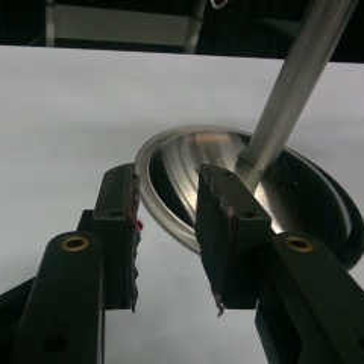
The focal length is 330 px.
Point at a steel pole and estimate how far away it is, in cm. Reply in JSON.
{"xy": [293, 84], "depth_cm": 16.3}
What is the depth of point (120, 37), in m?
1.595
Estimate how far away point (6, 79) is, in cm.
27.9
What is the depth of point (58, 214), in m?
0.168
